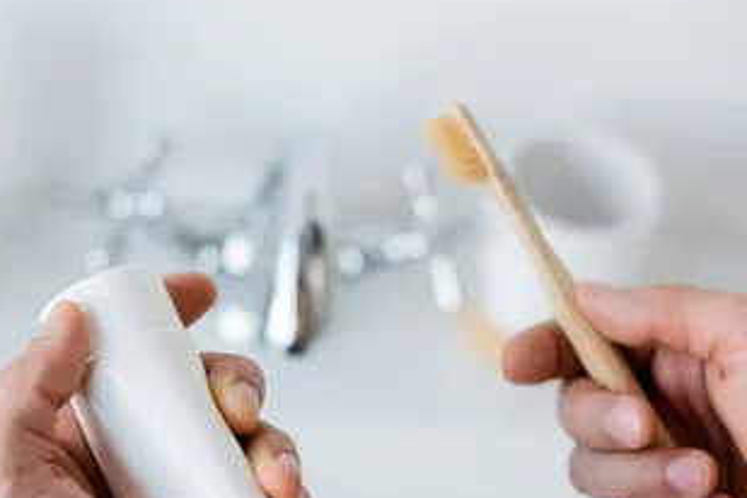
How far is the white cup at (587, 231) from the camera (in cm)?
67.7
